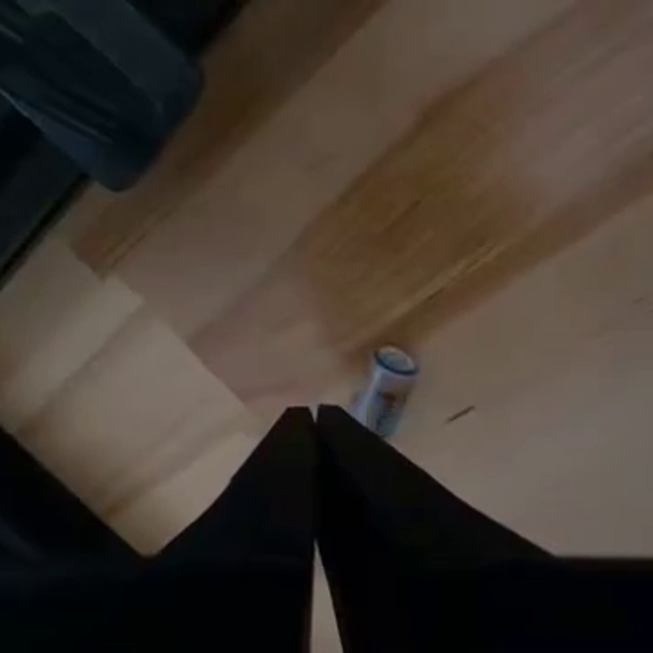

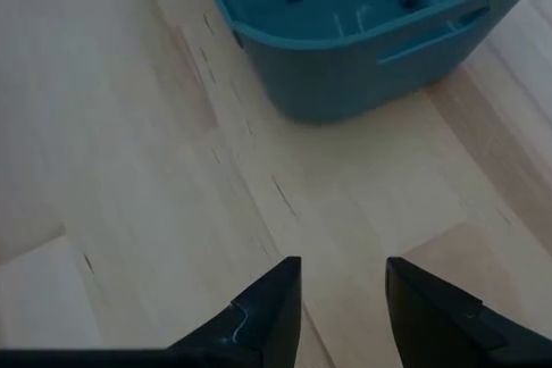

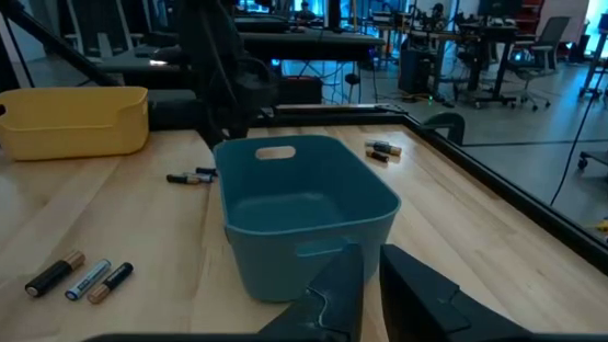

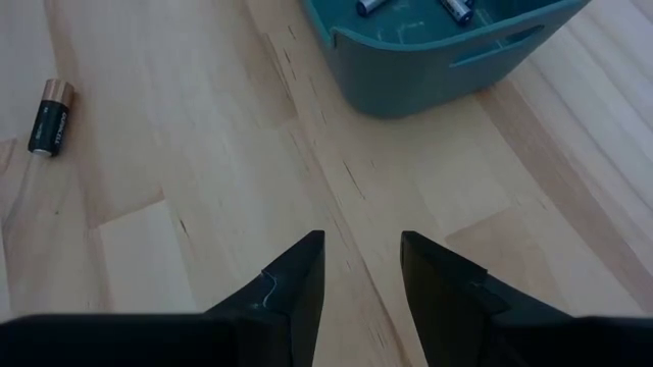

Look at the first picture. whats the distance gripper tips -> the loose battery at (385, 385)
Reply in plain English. Distance from the fingertips to the loose battery at (385, 385): 0.8 inches.
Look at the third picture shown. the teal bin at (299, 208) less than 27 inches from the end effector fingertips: yes
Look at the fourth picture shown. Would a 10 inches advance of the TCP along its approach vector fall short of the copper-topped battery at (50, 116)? no
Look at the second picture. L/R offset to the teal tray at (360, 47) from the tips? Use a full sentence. The left/right gap between the gripper fingers and the teal tray at (360, 47) measures 0.3 inches to the right.
